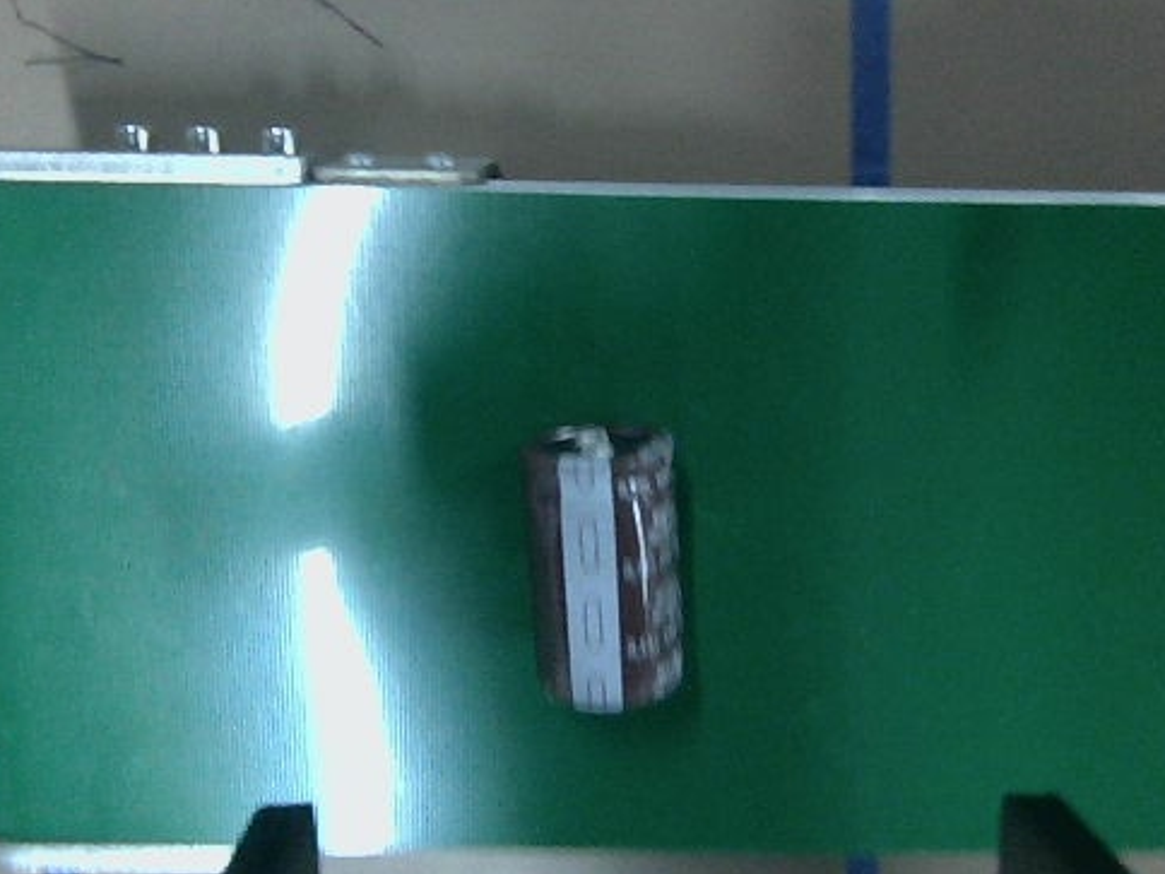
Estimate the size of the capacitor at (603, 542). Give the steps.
Actual span ≈ 6.0 cm
Edges: (597, 427), (614, 711)
Span in pixels = √((614 − 597)² + (711 − 427)²) = 285 px
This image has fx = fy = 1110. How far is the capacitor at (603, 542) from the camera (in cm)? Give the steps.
Depth = focal length × actual span ÷ span in pixels = 1110 × 6.0 ÷ 285 = 23.4 cm
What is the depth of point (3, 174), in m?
0.214
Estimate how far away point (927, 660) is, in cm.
23.8
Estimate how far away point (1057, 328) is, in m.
0.222
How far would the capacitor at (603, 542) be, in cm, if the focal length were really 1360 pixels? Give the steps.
Depth = focal length × actual span ÷ span in pixels = 1360 × 6.0 ÷ 285 = 28.6 cm
